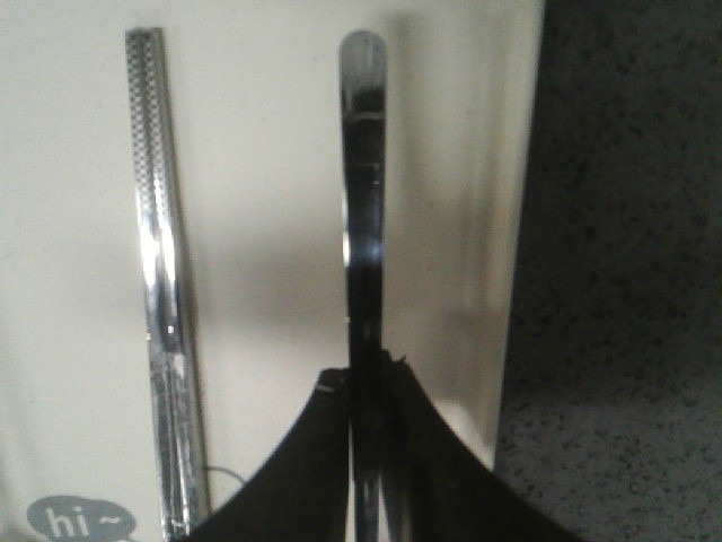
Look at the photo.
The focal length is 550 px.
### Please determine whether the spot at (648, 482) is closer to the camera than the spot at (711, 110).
no

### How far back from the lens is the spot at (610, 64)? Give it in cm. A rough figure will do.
12 centimetres

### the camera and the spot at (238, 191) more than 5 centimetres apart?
yes

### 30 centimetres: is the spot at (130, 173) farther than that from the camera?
no

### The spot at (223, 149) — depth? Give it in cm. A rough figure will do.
13 centimetres

